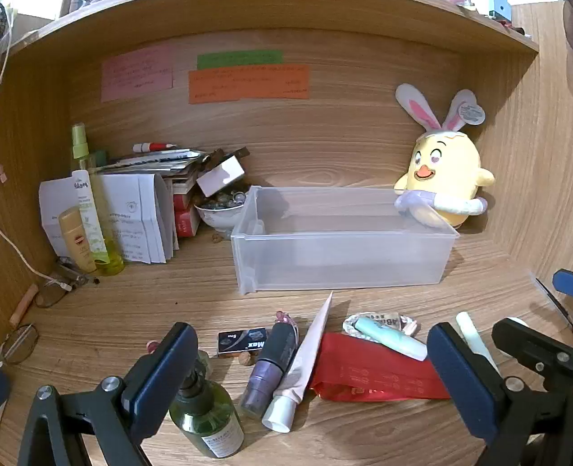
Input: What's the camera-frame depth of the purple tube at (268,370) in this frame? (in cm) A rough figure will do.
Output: 19 cm.
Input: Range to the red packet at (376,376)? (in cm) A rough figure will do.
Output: 19 cm.
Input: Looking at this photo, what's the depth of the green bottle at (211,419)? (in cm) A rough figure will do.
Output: 12 cm.
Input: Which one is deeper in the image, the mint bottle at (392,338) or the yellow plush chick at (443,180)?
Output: The yellow plush chick.
